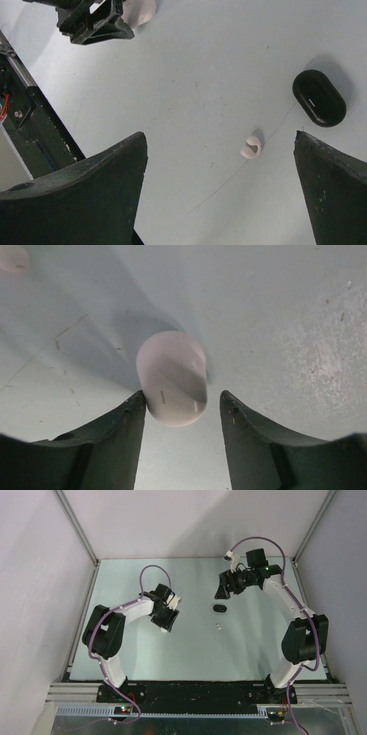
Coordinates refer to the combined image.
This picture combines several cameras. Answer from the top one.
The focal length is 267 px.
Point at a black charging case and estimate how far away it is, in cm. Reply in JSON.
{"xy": [319, 97], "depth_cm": 27.8}
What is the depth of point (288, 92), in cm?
31.3
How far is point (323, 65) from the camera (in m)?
0.296
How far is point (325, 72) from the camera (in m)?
0.296
